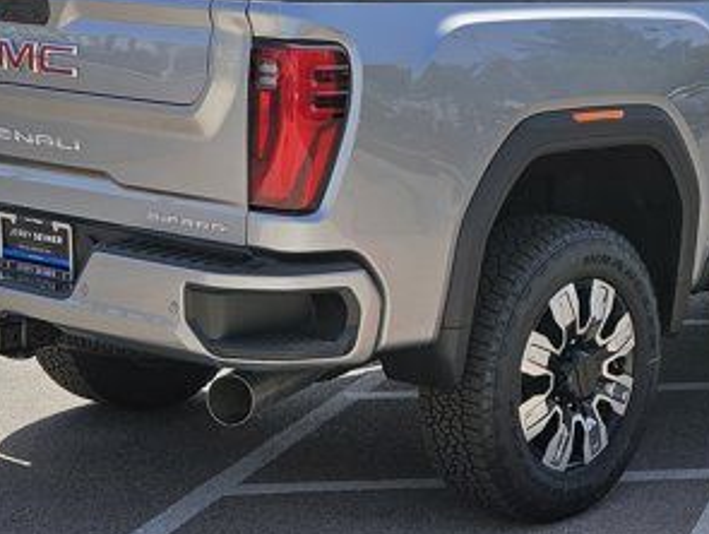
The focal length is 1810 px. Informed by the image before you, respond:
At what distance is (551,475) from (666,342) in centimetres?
258

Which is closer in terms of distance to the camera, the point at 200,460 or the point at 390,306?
the point at 390,306

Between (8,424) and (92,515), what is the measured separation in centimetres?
105

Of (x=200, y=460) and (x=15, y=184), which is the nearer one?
(x=15, y=184)

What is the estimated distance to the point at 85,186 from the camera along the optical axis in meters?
4.73

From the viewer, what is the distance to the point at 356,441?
6.07 meters

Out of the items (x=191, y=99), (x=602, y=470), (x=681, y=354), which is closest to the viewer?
(x=191, y=99)

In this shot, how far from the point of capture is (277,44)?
4.31 metres

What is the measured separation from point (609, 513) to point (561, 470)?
0.85 ft

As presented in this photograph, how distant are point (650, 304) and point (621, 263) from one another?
0.71 ft

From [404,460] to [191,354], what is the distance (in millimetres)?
1528

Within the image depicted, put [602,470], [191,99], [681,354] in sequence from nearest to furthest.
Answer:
[191,99] < [602,470] < [681,354]

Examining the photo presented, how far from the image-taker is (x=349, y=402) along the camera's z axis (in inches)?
258

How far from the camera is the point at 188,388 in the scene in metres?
6.40

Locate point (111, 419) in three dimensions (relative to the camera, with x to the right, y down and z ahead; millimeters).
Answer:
(-820, 516, 6288)

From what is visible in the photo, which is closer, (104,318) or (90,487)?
(104,318)

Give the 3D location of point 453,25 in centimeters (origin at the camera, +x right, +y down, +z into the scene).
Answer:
(25, -62, 460)

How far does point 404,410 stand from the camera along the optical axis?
6.49 m

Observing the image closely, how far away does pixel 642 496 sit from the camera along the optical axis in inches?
215

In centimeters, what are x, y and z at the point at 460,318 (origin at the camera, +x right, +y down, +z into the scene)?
(27, 13, 471)

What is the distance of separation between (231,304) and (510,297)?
0.83 m

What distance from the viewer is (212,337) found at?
14.5 feet

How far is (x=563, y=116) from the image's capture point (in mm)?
4883
